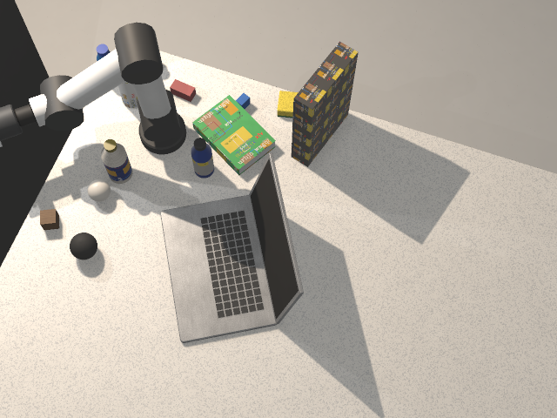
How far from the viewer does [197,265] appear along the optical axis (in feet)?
6.614

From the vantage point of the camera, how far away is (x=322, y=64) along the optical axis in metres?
1.922

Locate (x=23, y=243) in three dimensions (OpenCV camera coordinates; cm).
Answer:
(-63.3, 8.5, 204.9)

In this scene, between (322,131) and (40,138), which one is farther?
(40,138)

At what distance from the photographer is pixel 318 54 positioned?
10.619 ft

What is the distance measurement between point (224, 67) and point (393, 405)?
1720 mm

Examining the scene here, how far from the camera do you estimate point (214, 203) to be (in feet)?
6.835

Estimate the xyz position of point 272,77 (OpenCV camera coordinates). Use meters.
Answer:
(-0.022, -0.507, 3.192)

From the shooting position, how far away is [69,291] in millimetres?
2000

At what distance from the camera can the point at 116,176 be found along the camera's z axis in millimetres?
2077

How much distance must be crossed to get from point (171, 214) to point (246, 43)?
1.369m

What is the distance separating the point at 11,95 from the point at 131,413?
1.121m

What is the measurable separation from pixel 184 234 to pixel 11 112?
50.2 centimetres

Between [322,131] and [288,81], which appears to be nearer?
[322,131]

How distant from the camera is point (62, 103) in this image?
77.15 inches

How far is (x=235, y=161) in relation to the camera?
210.7cm

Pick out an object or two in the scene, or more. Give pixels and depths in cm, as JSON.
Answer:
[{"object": "cube", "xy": [50, 219], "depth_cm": 203.4}, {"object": "laptop", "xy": [232, 261], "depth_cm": 201.9}]

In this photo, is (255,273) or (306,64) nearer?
(255,273)
